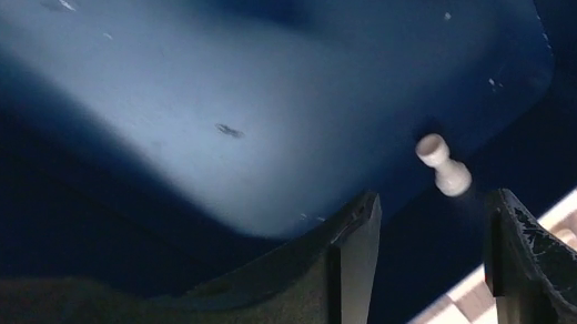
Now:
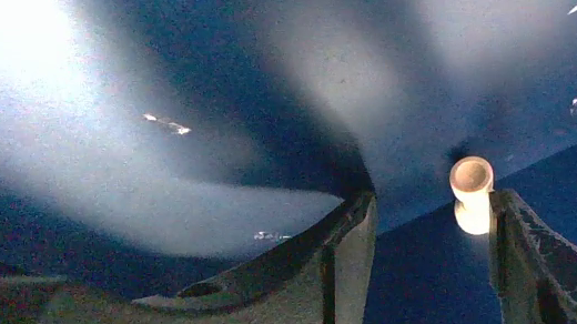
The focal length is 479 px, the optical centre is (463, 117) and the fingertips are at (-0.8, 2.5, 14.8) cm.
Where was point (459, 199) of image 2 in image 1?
[430, 165]
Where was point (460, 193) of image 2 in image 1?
[425, 159]
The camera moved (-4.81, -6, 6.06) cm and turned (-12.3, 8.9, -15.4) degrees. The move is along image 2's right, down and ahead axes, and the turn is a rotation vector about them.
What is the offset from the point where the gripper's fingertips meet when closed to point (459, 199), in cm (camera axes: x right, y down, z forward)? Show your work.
Same point in image 1: (430, 165)
Lens distortion: small
With the camera's turn undone = (430, 165) rotated by (12.3, -8.9, 15.4) degrees = (356, 42)
Disparity in y = 42 − 199 = -157 px
Pixels from centre = 42 − 117 = -75 px
Depth = (focal length × move down − pixels from centre × move ahead) ÷ disparity = (479 × (-6) − (-75) × 6.06) ÷ (-157) = (-2874 − (-454.5)) ÷ (-157) = -2419.5 ÷ (-157) = 15.4 cm
Right of the camera = (x − centre x) × depth ÷ focal length = (459 − 463) × 15.4 ÷ 479 = -0.1 cm
Down from the camera = (y − centre y) × depth ÷ focal length = (199 − 117) × 15.4 ÷ 479 = 2.6 cm
Offset = (right, down, depth) − fingertips = (-0.1, 2.6, 15.4) − (-0.8, 2.5, 14.8) = (0.7, 0.1, 0.6) cm
Between the fingers? yes
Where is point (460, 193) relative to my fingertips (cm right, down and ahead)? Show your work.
Same point in image 1: (425, 159)
Lens distortion: small
With the camera's turn undone = (425, 159) rotated by (12.3, -8.9, 15.4) degrees = (353, 34)
Disparity in y = 34 − 193 = -159 px
Pixels from centre = 34 − 117 = -83 px
Depth = (focal length × move down − pixels from centre × move ahead) ÷ disparity = (479 × (-6) − (-83) × 6.06) ÷ (-159) = (-2874 − (-502.98)) ÷ (-159) = -2371.02 ÷ (-159) = 14.9 cm
Right of the camera = (x − centre x) × depth ÷ focal length = (460 − 463) × 14.9 ÷ 479 = -0.1 cm
Down from the camera = (y − centre y) × depth ÷ focal length = (193 − 117) × 14.9 ÷ 479 = 2.4 cm
Offset = (right, down, depth) − fingertips = (-0.1, 2.4, 14.9) − (-0.8, 2.5, 14.8) = (0.7, -0.1, 0.1) cm
Between the fingers? yes
